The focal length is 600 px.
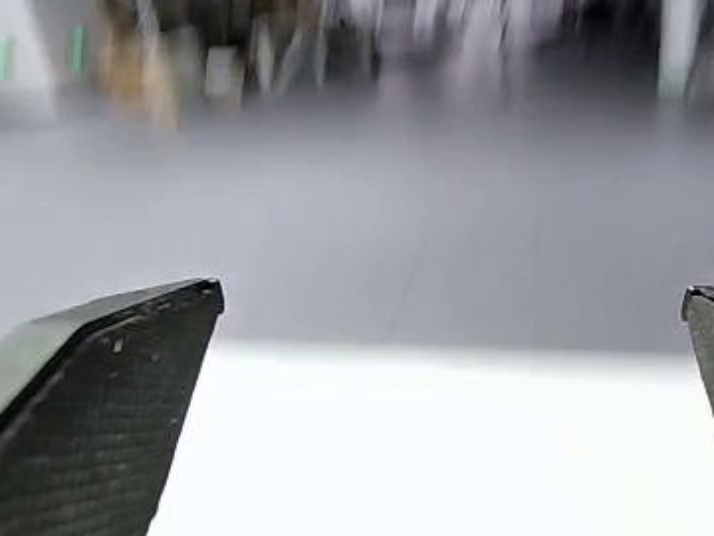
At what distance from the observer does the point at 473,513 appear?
39.7 centimetres

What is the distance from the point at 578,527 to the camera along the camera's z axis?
0.371 meters

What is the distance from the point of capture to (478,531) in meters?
0.383

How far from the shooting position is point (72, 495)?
7.0 centimetres

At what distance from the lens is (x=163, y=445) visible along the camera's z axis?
0.288ft

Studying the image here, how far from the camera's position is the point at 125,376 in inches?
3.10

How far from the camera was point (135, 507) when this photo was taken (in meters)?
0.082

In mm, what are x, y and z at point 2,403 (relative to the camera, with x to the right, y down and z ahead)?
(-33, 13, 64)

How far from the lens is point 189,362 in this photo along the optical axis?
0.093m

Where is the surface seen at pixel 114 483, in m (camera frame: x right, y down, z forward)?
(-0.028, 0.025, 0.077)

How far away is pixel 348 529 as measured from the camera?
0.405 m
